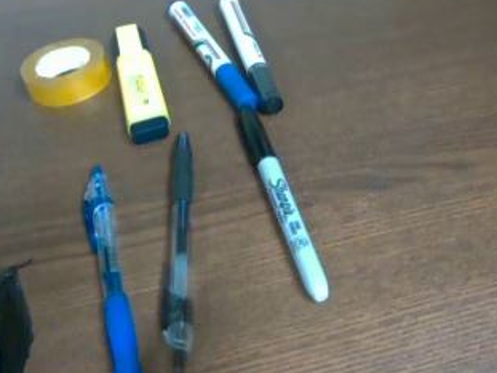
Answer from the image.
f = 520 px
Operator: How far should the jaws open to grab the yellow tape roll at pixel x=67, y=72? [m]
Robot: 0.054 m.
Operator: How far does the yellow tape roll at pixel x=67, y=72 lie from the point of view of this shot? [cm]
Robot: 36.2 cm.
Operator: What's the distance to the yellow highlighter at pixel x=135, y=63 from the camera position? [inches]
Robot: 14.1 in.
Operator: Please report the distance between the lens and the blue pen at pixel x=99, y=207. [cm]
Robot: 27.7 cm.
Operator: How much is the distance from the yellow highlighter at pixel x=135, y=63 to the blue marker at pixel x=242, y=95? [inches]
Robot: 3.3 in.
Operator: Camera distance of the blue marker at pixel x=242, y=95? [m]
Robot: 0.333 m.
